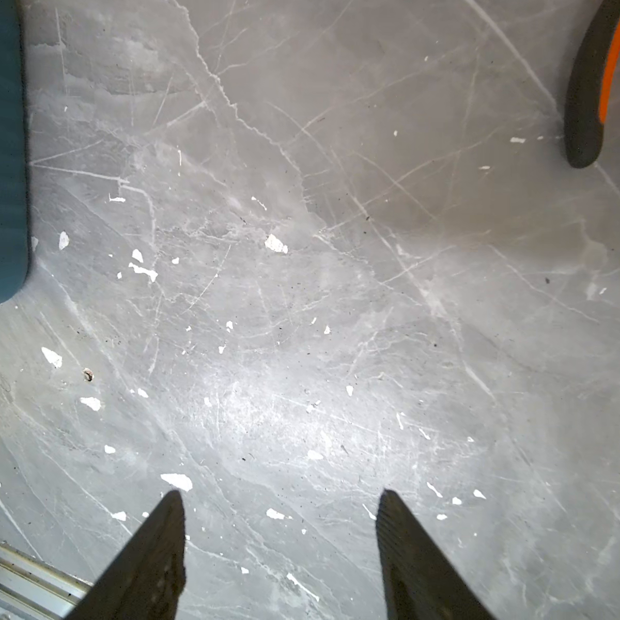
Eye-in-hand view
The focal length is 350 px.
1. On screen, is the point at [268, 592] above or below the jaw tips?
Below
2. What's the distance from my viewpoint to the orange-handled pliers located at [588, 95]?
Approximately 0.150 meters
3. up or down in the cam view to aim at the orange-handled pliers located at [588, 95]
Up
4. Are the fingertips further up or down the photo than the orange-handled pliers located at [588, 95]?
Down
